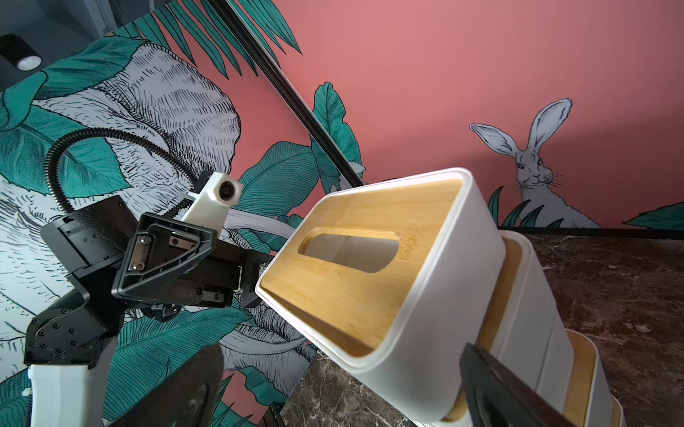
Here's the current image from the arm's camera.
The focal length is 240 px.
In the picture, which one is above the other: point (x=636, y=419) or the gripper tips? the gripper tips
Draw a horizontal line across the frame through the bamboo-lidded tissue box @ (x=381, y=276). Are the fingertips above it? no
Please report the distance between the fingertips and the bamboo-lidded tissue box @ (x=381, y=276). 48 millimetres
